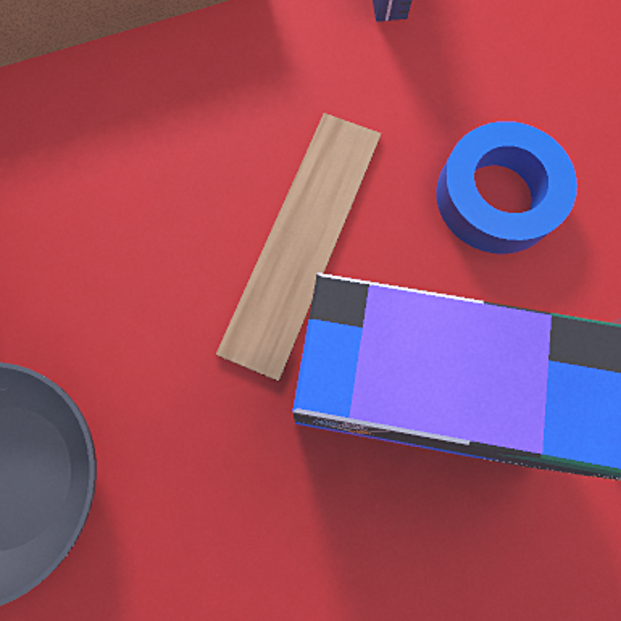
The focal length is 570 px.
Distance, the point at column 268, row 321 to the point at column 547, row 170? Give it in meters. Approximately 0.14 m.
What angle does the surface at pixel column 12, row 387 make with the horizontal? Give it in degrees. Approximately 45 degrees.
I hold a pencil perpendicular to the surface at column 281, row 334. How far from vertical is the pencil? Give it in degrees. Approximately 0 degrees.
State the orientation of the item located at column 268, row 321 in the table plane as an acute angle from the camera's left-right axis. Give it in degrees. Approximately 68 degrees.
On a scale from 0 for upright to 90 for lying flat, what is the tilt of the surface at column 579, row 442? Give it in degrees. Approximately 90 degrees.
